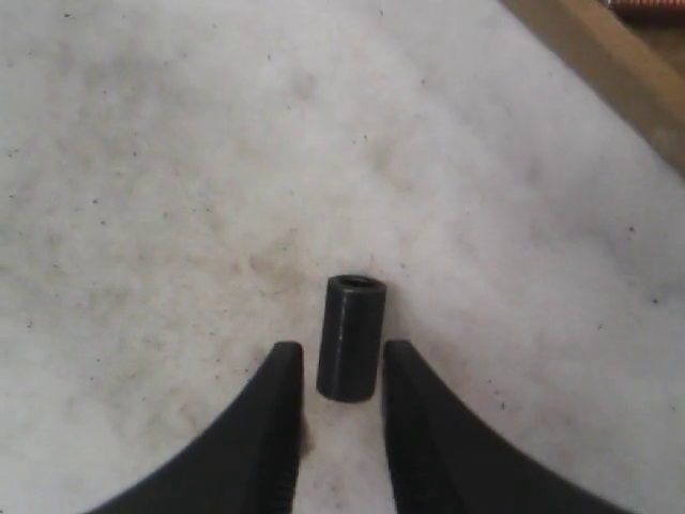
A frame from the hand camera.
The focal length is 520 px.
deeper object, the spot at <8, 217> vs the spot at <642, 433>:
The spot at <8, 217>.
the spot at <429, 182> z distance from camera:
0.157 m.
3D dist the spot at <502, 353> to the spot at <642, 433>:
0.045 m.
